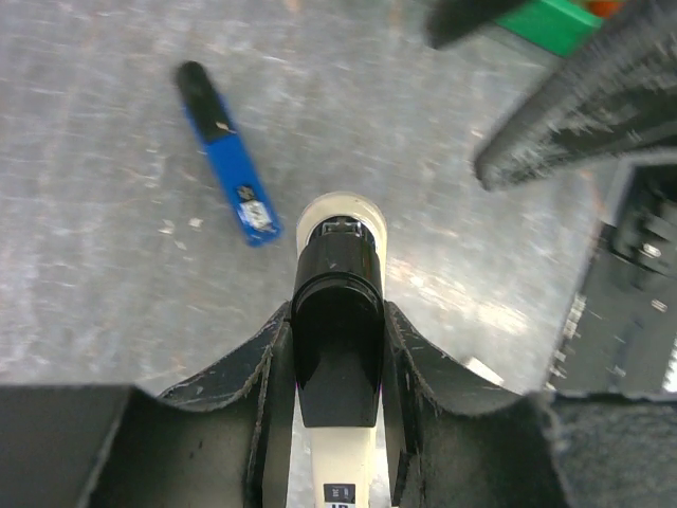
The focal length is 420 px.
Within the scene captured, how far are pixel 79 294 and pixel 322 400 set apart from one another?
297mm

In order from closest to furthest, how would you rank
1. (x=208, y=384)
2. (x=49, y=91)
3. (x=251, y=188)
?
(x=208, y=384)
(x=251, y=188)
(x=49, y=91)

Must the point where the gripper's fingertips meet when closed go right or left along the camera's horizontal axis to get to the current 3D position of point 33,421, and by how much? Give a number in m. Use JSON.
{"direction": "left", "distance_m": 0.022}

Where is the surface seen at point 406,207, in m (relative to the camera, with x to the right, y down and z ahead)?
(0.058, -0.044, 0.388)

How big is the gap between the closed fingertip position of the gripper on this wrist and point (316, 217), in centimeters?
4.4

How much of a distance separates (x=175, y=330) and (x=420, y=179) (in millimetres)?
258

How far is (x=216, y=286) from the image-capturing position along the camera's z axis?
1.171 feet

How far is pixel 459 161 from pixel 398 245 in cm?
10.4

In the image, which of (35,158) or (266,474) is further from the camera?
(35,158)

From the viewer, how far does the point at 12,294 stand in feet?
1.098

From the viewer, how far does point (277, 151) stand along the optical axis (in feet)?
1.237

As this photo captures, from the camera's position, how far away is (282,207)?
1.221 ft

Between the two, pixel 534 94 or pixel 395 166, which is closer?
pixel 534 94

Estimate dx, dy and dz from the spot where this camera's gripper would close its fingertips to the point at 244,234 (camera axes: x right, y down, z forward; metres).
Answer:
(-0.086, -0.038, 0.216)

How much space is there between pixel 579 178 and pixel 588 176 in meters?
0.011

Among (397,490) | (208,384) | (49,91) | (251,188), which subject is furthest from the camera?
(49,91)

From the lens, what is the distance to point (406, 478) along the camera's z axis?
0.099m

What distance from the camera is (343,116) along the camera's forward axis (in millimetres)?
389

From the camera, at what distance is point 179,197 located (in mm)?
361

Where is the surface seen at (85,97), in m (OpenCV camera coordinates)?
(-0.228, -0.138, 0.359)

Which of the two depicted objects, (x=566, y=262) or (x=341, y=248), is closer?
(x=341, y=248)

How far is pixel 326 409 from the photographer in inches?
5.37

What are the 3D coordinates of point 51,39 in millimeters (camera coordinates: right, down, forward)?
(-258, -189, 361)

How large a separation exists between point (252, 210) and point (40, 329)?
19.9cm

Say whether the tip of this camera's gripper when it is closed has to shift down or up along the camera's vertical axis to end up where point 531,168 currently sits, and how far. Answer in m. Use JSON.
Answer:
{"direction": "up", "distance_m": 0.040}

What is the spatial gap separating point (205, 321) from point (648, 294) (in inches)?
16.71

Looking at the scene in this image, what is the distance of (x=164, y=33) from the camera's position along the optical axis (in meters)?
0.375
